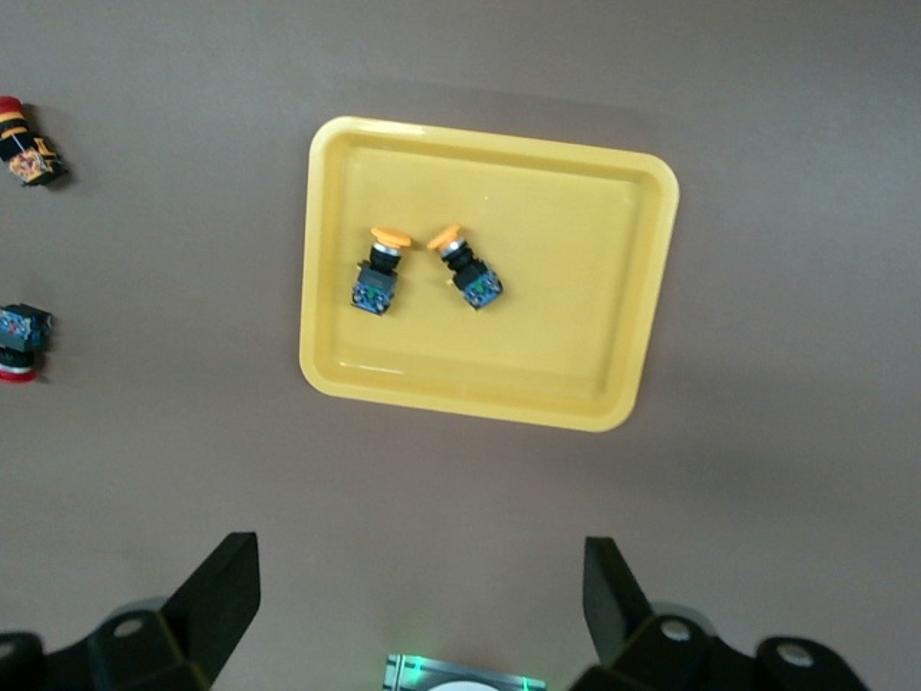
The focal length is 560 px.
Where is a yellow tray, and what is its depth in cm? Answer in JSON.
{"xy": [570, 222], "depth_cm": 52.7}
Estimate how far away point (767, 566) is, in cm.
60.6
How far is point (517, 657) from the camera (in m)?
0.657
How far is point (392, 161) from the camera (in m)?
0.522
